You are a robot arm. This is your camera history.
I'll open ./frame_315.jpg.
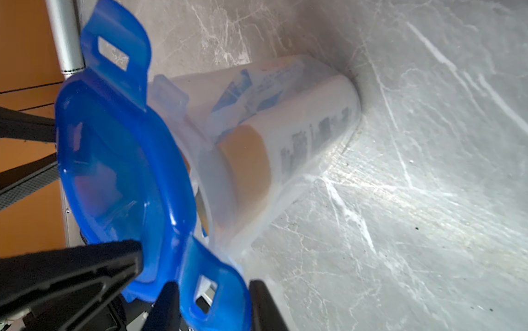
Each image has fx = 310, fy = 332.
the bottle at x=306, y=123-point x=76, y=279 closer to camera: Point x=76, y=279
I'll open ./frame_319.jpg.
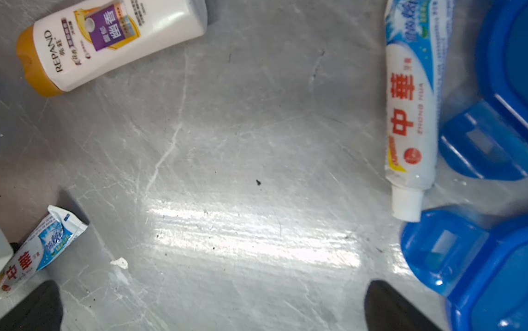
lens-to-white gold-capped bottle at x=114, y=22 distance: 14.0 centimeters
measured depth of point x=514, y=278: 15.7 centimeters
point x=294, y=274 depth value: 18.5 centimeters
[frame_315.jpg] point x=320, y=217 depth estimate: 24.6 centimeters
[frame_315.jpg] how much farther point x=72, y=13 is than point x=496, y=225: 15.6 centimeters
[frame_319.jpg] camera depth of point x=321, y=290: 18.4 centimeters
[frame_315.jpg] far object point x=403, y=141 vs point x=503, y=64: Point x=403, y=141
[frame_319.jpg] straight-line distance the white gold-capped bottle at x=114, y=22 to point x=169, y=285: 15.2 centimeters
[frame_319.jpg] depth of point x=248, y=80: 16.3 centimeters
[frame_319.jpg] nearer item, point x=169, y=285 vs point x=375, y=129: Point x=375, y=129
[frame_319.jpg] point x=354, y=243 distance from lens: 17.5 centimeters
